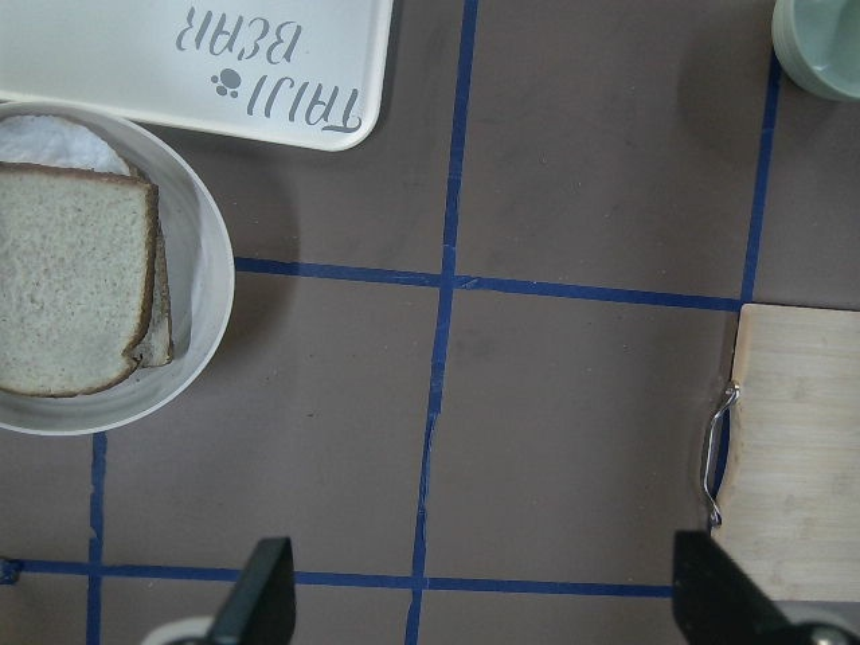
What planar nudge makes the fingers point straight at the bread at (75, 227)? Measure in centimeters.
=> 23 left / 9 up
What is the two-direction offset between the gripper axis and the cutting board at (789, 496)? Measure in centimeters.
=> 27 right / 12 down
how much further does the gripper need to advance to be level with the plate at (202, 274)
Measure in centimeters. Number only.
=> 28
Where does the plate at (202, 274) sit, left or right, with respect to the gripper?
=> left
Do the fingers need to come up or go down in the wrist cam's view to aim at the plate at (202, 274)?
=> up
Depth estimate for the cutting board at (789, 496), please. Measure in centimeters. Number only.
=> 50
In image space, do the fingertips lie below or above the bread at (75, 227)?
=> below
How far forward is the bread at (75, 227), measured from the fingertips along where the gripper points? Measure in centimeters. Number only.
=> 24
